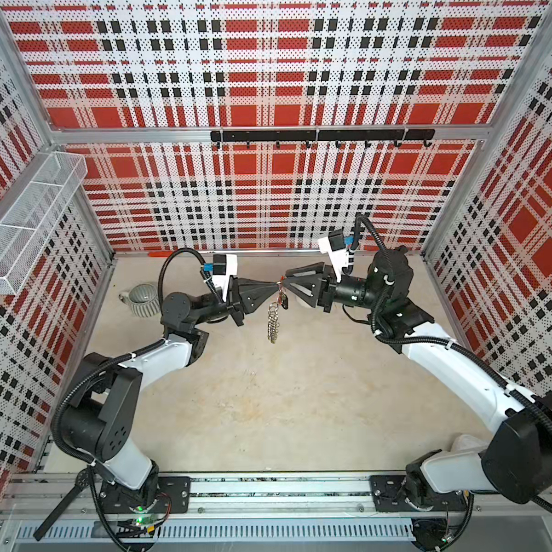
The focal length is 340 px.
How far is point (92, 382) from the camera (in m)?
0.514
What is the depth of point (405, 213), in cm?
117.5
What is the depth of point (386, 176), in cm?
106.0
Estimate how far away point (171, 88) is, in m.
0.850
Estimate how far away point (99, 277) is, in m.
1.244
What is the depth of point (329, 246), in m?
0.619
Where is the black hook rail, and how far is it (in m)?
(277, 137), 0.910 m
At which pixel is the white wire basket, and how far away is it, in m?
(64, 172), 0.912 m
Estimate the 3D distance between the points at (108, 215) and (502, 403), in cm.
116.4
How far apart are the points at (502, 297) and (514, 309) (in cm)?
5.4
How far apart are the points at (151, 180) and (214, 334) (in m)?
0.523
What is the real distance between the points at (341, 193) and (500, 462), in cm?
86.1
